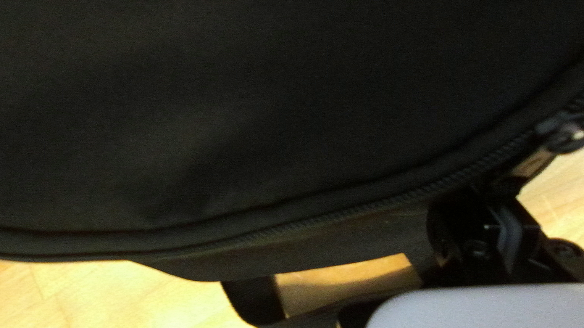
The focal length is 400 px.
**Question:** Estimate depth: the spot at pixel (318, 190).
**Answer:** ~4.7 inches

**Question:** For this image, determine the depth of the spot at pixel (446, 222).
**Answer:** ~5.3 inches

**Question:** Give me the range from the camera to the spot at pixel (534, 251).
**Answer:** ~4.5 inches

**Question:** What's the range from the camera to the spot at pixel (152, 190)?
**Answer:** ~5.0 inches

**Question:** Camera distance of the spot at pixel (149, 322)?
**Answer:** ~9.0 inches

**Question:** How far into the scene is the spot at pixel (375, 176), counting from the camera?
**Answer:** ~4.6 inches

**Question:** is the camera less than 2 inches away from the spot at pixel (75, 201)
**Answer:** no

